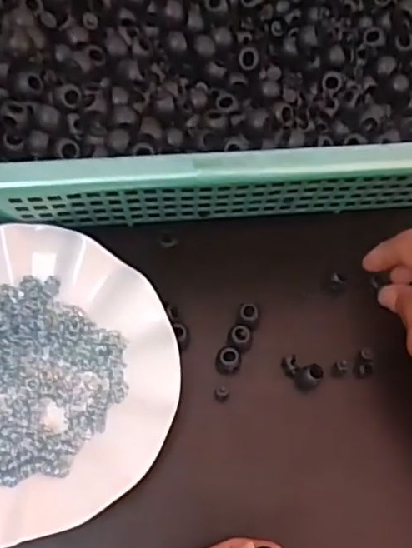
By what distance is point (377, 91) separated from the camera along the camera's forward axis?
0.39m

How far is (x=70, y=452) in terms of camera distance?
1.096 feet

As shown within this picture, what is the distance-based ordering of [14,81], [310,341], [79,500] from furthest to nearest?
[310,341] → [14,81] → [79,500]

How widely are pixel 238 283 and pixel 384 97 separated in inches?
5.76

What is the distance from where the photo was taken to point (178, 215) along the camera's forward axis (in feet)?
1.30

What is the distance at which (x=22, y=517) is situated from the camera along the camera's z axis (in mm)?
306

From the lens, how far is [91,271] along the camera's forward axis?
0.38 metres

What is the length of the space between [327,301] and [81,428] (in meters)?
0.18

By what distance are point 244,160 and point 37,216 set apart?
0.454ft

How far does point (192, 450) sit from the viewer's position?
357 mm

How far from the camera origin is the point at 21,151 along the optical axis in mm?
343

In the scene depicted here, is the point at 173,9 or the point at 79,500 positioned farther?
the point at 173,9

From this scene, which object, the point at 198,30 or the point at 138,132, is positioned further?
the point at 198,30

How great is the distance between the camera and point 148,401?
0.34 meters

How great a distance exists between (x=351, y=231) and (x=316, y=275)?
41 millimetres

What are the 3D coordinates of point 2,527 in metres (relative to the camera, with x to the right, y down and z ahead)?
(-0.112, 0.139, 0.302)

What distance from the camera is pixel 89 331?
0.37 meters

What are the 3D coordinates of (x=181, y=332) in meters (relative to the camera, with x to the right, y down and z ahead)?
(-0.015, 0.040, 0.368)

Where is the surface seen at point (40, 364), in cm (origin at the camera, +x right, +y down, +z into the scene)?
(-10.1, 5.8, 35.8)

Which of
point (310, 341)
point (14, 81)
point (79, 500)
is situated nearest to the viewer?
point (79, 500)

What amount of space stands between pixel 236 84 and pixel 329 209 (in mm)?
98

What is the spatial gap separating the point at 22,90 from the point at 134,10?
8.7 centimetres
